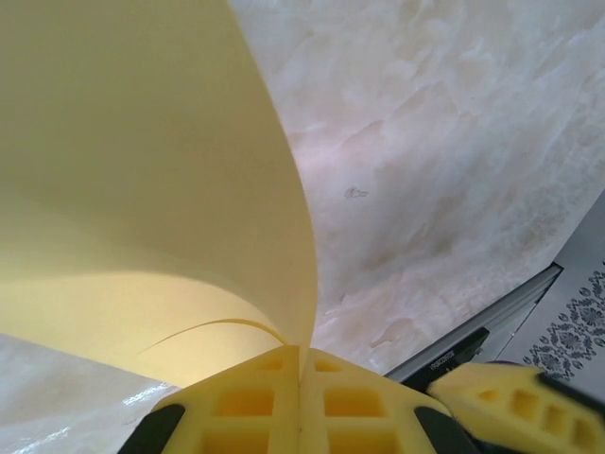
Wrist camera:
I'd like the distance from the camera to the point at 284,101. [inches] 4.3 in
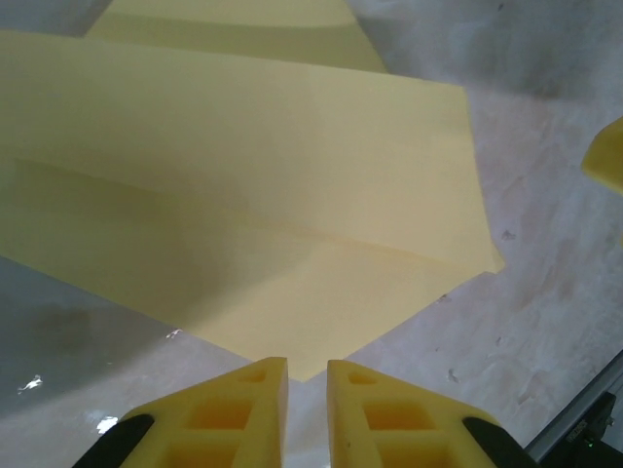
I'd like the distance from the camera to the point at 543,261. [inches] 9.1 in
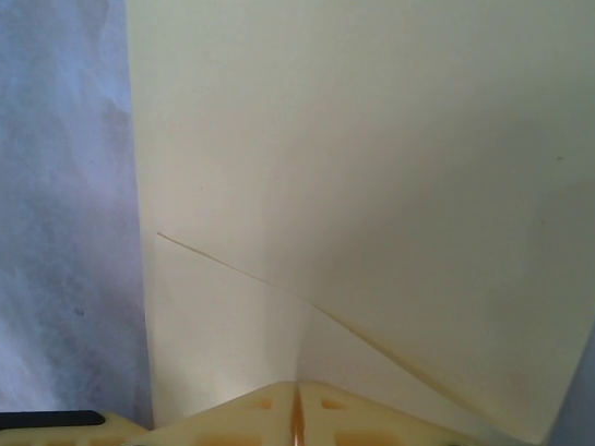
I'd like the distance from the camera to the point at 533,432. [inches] 2.5 in
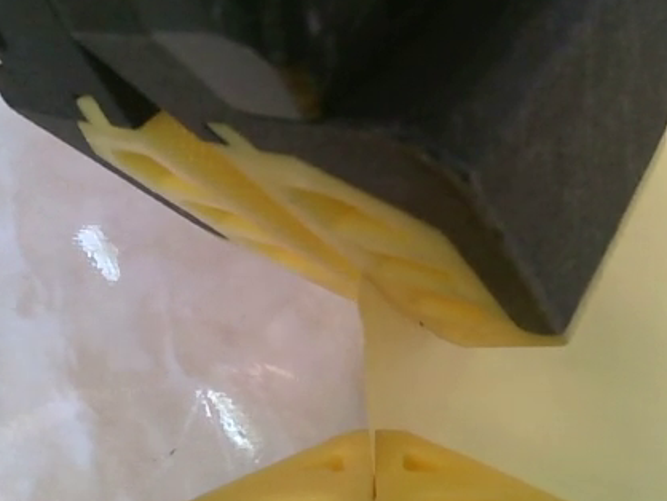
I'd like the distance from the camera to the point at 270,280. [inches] 5.7 in
